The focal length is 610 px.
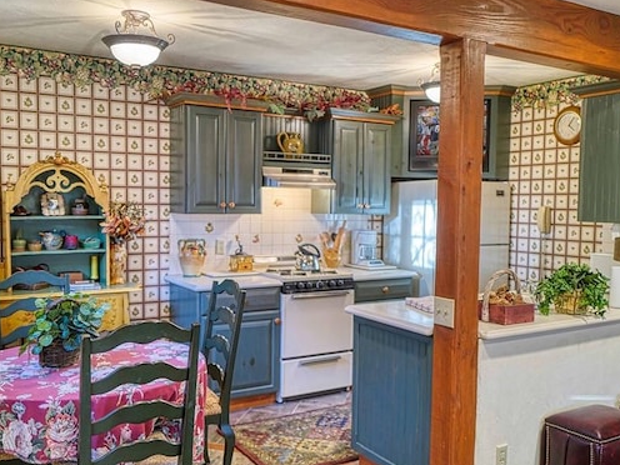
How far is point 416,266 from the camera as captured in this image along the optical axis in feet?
17.4

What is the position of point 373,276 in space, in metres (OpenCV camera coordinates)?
(0.51, 0.36, 4.96)

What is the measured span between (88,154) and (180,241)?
3.13ft

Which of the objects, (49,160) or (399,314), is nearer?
(399,314)

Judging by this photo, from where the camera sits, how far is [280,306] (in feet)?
14.8

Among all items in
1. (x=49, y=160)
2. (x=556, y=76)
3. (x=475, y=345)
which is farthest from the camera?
(x=556, y=76)

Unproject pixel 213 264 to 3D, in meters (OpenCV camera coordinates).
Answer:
(-0.79, 0.26, 4.94)

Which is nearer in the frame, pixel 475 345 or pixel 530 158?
pixel 475 345

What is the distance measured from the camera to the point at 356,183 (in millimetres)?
5263

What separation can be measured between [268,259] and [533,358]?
8.58ft

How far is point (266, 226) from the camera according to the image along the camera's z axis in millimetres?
5189

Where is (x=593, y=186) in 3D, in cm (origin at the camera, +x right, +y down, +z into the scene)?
(178, -29, 388)

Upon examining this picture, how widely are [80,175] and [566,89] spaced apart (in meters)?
3.78

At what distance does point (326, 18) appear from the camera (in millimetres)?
2414

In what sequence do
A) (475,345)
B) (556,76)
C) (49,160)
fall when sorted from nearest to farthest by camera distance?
(475,345)
(49,160)
(556,76)

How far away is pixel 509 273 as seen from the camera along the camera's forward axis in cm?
303

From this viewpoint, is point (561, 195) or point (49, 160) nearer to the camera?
point (49, 160)

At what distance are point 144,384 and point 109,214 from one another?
7.31 ft

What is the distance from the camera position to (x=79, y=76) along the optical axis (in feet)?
14.2

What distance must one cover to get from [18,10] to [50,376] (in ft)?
6.60

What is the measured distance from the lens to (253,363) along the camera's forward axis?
4.43m

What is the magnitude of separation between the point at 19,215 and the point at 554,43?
340 centimetres

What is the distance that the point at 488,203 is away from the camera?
5105mm
